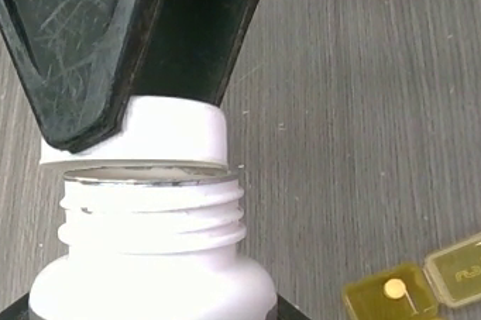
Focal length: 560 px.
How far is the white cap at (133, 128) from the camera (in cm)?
10.2
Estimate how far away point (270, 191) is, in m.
0.31
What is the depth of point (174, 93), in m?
0.13
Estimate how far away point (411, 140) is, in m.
0.31
